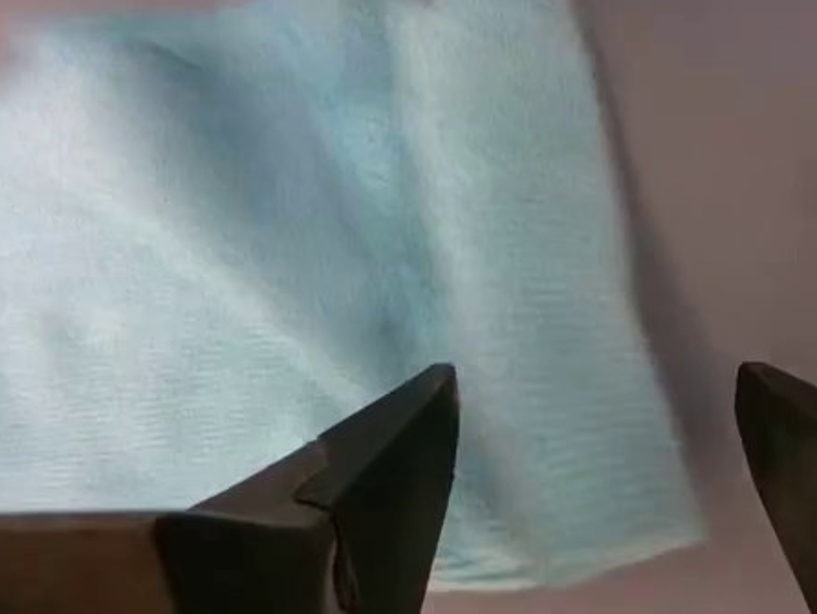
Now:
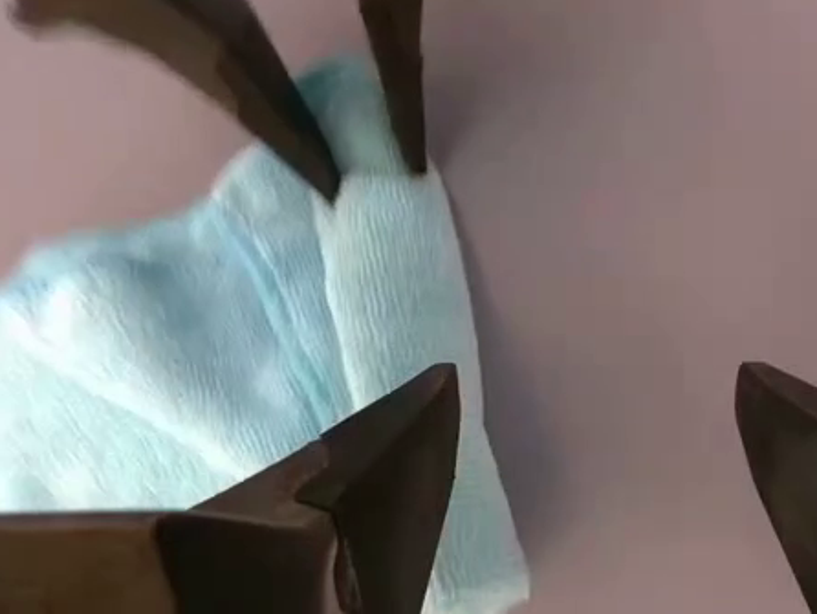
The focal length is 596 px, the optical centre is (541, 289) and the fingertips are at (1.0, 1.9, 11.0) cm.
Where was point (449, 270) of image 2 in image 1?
[576, 100]
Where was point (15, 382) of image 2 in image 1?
[26, 196]
